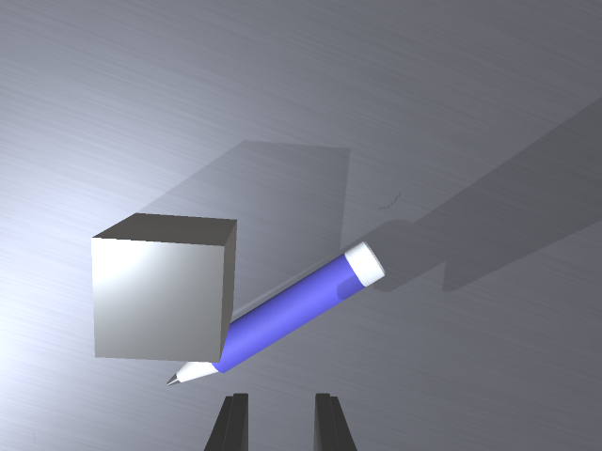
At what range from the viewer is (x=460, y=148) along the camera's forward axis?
183mm

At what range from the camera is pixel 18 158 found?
17.5 centimetres

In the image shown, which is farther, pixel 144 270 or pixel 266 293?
pixel 266 293

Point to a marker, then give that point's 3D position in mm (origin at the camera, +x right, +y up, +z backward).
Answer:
[291, 310], at (-4, -36, -177)

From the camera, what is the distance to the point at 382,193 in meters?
0.18

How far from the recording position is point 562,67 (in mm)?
177

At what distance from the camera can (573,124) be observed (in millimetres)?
183

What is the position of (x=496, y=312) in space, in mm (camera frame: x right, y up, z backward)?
(93, -41, -201)

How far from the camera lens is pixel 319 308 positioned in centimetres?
17.8

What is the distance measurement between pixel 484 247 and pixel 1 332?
224 mm

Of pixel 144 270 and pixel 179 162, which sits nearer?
pixel 144 270

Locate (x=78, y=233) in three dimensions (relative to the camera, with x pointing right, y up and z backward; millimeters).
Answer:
(-97, -3, -183)

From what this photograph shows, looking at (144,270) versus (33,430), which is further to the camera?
(33,430)

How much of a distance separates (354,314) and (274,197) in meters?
0.07

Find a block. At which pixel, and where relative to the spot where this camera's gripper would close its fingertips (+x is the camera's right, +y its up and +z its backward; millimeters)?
(164, 287), offset (-40, 46, 1)

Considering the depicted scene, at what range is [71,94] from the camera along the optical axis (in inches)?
6.70

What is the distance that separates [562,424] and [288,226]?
0.18 metres

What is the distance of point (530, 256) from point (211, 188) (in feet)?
0.49

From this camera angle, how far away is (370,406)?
0.684 feet
